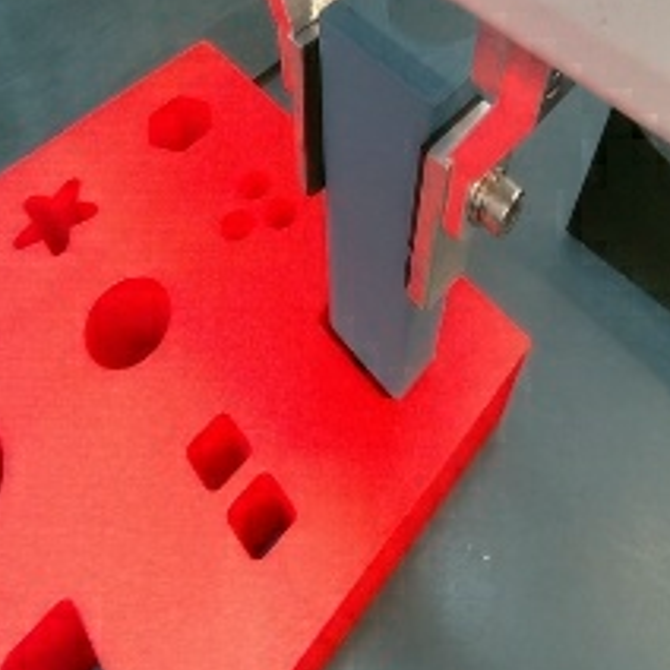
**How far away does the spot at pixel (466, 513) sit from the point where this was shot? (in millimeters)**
219

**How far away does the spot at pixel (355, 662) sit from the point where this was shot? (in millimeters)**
196

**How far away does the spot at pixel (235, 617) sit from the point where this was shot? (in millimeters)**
158

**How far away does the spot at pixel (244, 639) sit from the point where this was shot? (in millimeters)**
155

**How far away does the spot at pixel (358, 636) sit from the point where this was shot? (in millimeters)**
200

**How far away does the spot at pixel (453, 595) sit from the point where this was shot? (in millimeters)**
205

